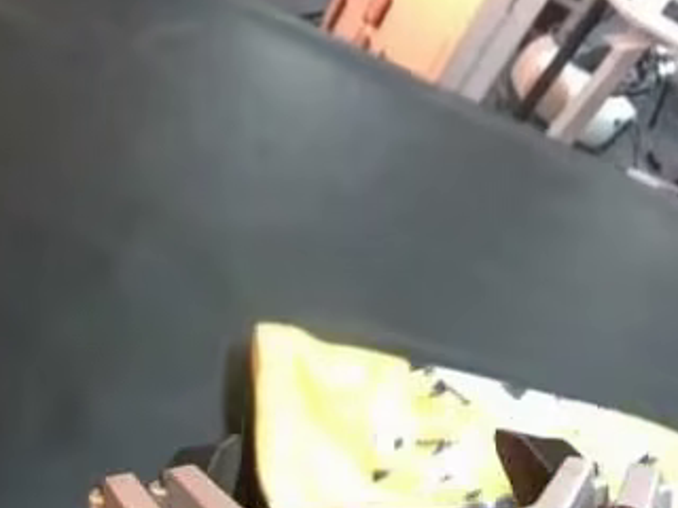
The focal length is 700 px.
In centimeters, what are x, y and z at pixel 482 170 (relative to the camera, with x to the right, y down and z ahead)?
(11.4, -6.6, 55.6)

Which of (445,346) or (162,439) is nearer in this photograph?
(162,439)

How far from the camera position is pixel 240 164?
40.9cm

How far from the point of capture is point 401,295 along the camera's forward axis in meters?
0.395

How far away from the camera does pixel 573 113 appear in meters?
1.708

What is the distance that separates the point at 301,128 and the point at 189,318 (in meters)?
0.200

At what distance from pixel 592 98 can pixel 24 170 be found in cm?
156.7

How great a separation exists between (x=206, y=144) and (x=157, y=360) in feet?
0.528

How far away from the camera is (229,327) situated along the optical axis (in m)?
0.318

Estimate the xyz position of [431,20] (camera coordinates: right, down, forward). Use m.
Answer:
(0.183, -0.462, 1.395)

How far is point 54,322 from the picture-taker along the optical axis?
275 mm

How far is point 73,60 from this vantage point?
0.403 metres

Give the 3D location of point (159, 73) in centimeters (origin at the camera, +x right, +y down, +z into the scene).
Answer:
(-11.1, -11.2, 43.6)

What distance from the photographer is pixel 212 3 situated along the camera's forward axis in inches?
21.02

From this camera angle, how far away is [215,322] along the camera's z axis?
1.035ft

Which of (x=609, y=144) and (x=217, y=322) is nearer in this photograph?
(x=217, y=322)

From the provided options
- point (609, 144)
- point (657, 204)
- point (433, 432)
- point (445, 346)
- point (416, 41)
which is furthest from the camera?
point (609, 144)

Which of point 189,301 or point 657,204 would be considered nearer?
point 189,301

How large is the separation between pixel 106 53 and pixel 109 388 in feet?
0.782

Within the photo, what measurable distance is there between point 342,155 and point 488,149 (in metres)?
0.170

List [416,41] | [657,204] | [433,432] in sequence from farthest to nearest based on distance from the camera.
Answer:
[416,41] → [657,204] → [433,432]

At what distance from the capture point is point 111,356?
0.277 m

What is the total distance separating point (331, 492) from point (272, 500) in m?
0.023
